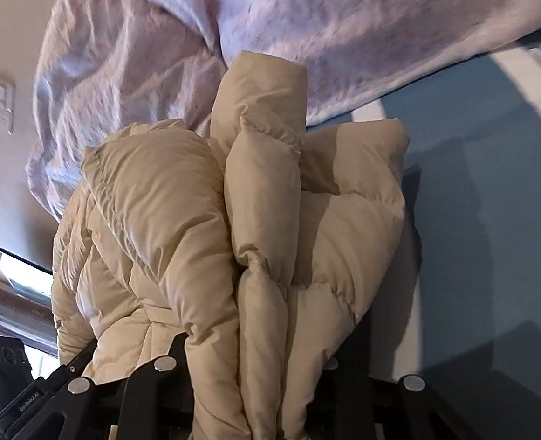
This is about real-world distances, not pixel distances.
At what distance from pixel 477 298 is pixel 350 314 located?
0.072m

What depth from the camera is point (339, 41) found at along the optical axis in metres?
0.180

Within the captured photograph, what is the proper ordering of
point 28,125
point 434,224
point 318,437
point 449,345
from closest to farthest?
point 318,437 < point 449,345 < point 434,224 < point 28,125

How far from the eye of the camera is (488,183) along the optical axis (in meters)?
0.118

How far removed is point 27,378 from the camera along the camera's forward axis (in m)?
0.191

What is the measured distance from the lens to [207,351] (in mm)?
69

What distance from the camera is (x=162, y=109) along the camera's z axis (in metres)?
0.300

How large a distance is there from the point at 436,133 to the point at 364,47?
83 mm

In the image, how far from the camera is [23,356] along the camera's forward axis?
20.8 centimetres

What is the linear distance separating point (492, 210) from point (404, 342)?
79mm

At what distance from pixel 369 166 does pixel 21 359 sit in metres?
0.373

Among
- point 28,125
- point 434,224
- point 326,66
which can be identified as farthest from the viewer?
point 28,125

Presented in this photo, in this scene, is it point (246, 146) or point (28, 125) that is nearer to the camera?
point (246, 146)

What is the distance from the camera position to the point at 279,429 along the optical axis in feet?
0.210

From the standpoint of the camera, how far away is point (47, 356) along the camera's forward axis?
95.30 inches

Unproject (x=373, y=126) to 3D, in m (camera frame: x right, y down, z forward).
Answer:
(0.047, -0.042, 0.118)

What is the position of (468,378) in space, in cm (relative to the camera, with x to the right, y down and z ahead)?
(8.8, 6.6, 8.9)

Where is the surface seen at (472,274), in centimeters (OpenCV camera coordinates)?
(9.6, 2.3, 11.0)

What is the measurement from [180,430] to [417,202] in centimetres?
15.7

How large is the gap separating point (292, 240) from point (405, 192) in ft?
0.350

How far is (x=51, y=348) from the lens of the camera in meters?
2.427

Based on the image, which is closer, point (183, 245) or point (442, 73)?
point (183, 245)
